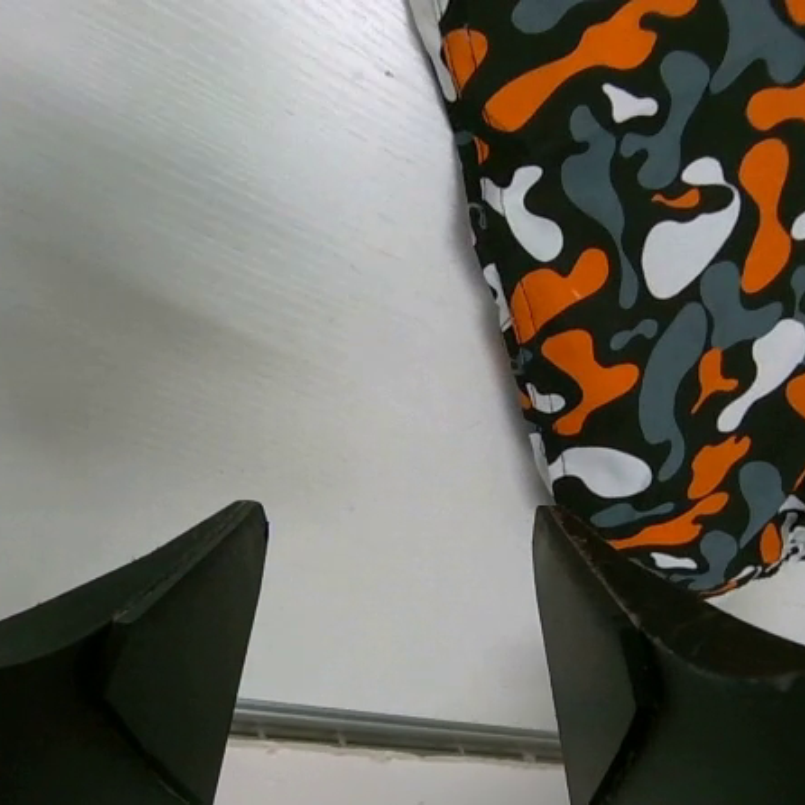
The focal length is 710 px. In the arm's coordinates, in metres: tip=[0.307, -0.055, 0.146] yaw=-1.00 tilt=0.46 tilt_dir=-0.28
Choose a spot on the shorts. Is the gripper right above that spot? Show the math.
Shorts: at (724, 271)
Going straight down, the gripper lands at: (279, 291)
Gap right in the picture ≈ 0.174 m
Gap up in the picture ≈ -0.005 m, after correcting for the viewing angle (in raw pixels, the point is above the landing spot)
Picture right, in the arm's axes = (cos(yaw), sin(yaw)) = (cos(-1.00), sin(-1.00)) = (0.540, -0.841)
Picture up, in the arm's axes = (-sin(yaw), cos(yaw)) = (0.841, 0.540)
Move = gap right · picture right + gap up · picture up = 0.174 · (0.540, -0.841) + (-0.005) · (0.841, 0.540) = (0.090, -0.149) m
Goal = tip + move = (0.307, -0.055) + (0.090, -0.149) = (0.397, -0.204) m
Length of the move = √(0.090² + (-0.149)²) = 0.174 m
Lined up (within 0.02 m)? 0.174 ≥ 0.02, so no
